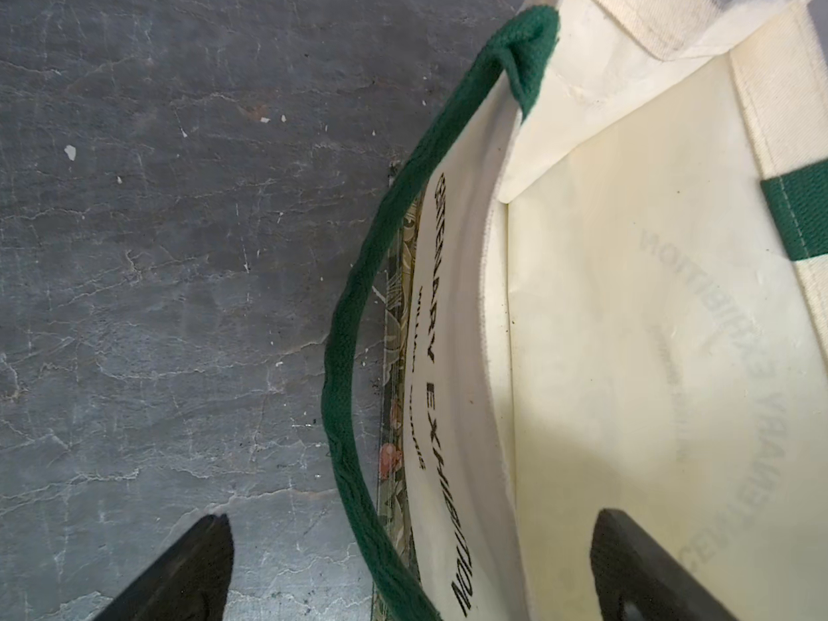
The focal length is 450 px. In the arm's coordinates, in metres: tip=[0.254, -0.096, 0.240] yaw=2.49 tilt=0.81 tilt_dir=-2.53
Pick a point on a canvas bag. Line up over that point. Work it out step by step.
Canvas bag: pixel (664, 350)
Going straight down, the gripper lands at: (310, 471)
Gap right in the image ≈ 0.169 m
Gap up in the image ≈ 0.064 m
Image right, in the arm's axes = (cos(yaw), sin(yaw)) = (cos(2.49), sin(2.49)) = (-0.795, 0.606)
Image up, in the arm's axes = (-sin(yaw), cos(yaw)) = (-0.606, -0.795)
Move = gap right × image right + gap up × image up = 0.169 × (-0.795, 0.606) + 0.064 × (-0.606, -0.795) = (-0.173, 0.052) m
Goal = tip + move = (0.254, -0.096) + (-0.173, 0.052) = (0.081, -0.044) m
Distance to move = √((-0.173)² + 0.052²) = 0.181 m
Lined up to begin with (within 0.02 m)? 0.181 ≥ 0.02, so no
